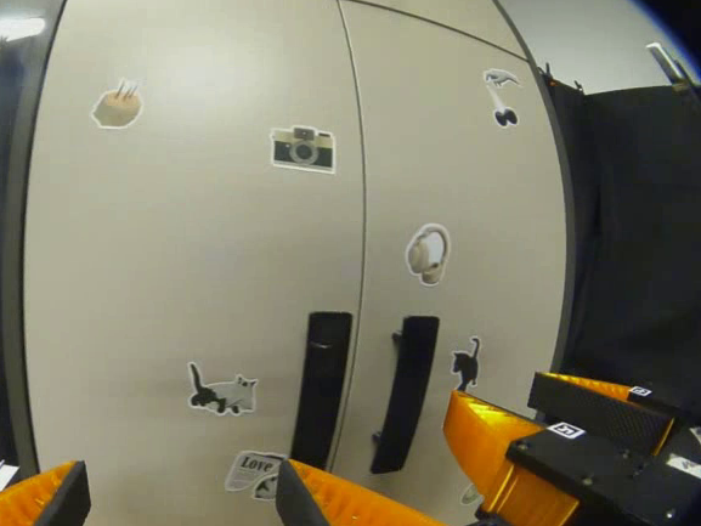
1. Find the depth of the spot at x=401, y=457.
27.4 cm
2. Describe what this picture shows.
A pale double-door cabinet decorated with various stickers and fitted with black handles stands in front of orange and black gripper parts, with dark curtain-like material to the right.
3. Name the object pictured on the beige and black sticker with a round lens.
It is a camera.
